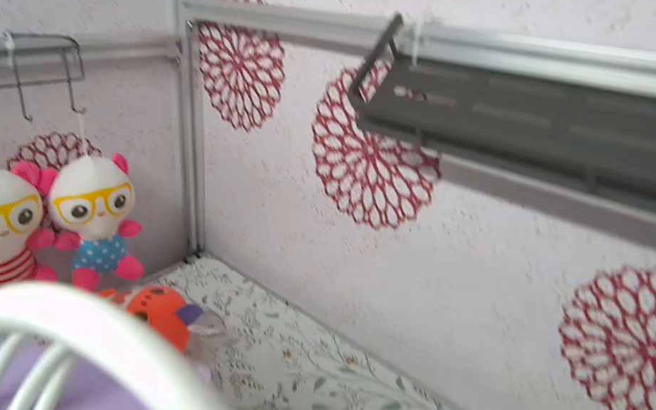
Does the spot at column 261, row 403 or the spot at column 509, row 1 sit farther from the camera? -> the spot at column 261, row 403
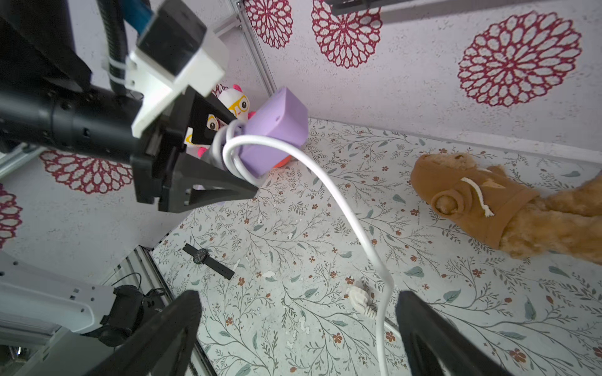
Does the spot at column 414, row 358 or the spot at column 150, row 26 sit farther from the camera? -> the spot at column 150, row 26
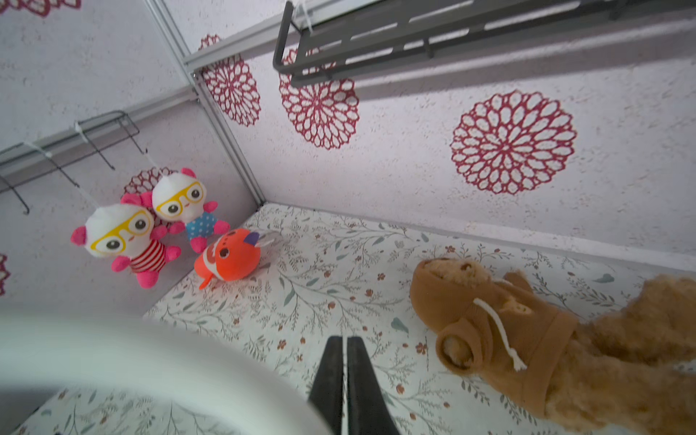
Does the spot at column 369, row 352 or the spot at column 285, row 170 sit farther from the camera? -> the spot at column 285, row 170
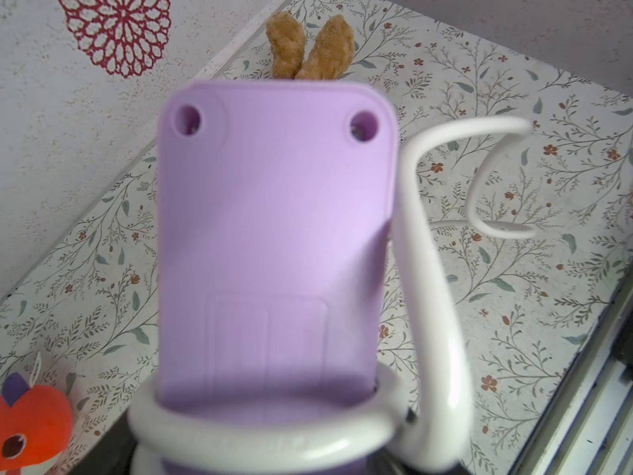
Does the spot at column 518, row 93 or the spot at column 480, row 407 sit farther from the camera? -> the spot at column 518, row 93
